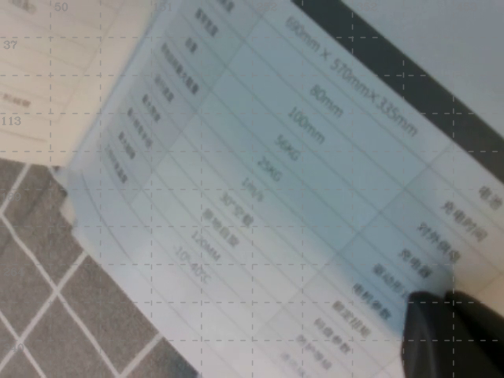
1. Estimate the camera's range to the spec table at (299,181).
13.2 centimeters
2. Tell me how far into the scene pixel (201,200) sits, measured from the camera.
14.7 centimeters
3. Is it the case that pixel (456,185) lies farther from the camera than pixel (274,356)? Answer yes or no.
no
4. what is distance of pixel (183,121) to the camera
15.0 centimeters
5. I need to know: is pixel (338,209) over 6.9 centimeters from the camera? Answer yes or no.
yes
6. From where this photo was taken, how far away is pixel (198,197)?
14.8 centimeters
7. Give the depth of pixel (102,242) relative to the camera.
17.0 centimeters
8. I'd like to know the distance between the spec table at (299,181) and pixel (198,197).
3.4 centimeters
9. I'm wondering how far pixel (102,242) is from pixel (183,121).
5.4 centimeters
